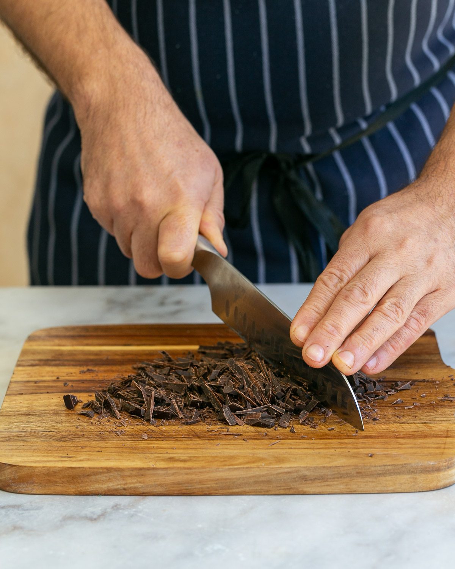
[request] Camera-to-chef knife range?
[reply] The chef knife sits about 74.6 cm away.
